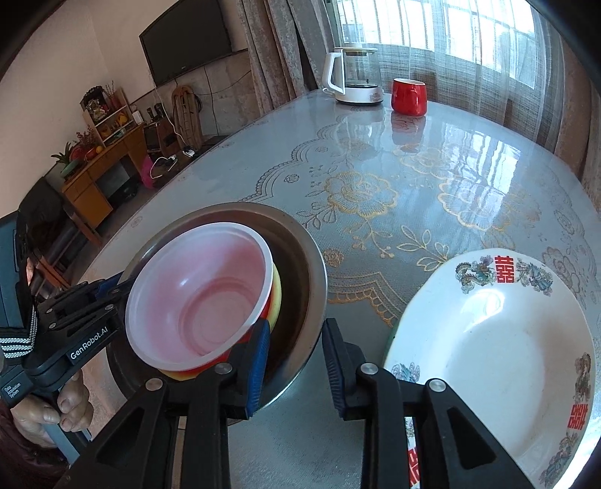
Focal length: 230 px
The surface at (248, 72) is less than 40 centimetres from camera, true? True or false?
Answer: false
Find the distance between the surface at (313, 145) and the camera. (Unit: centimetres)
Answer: 35.1 centimetres
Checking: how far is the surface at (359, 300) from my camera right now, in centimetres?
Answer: 17.6 centimetres
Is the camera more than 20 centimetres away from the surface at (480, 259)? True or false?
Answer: false
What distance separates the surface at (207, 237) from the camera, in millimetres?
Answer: 175 millimetres
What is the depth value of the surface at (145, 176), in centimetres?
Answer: 189.9 centimetres
